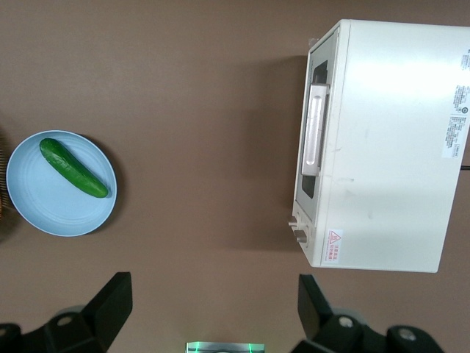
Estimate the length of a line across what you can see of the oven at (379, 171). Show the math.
Actual size ≈ 35.5 cm
Endpoints: (368, 269), (396, 23)
Size in pixels = sqrt((396 - 368)^2 + (269 - 23)^2) = 248 px
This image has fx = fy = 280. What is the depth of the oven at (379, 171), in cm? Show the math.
Distance from the camera = focal length * actual size / size in pixels = 280 * 35.5 / 248 = 40.1 cm
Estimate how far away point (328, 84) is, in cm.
40.1
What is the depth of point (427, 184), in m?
0.413
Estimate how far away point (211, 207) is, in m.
0.628
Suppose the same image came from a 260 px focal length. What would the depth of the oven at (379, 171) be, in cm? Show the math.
Distance from the camera = focal length * actual size / size in pixels = 260 * 35.5 / 248 = 37.2 cm
